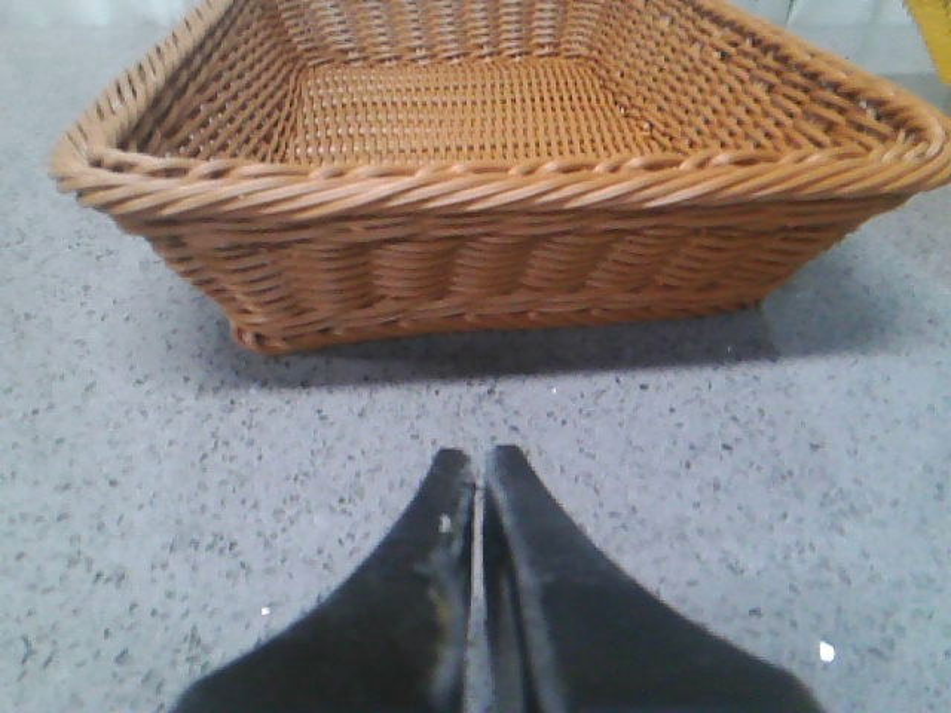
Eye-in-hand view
Fingers up or down in cam image for the brown wicker basket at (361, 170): up
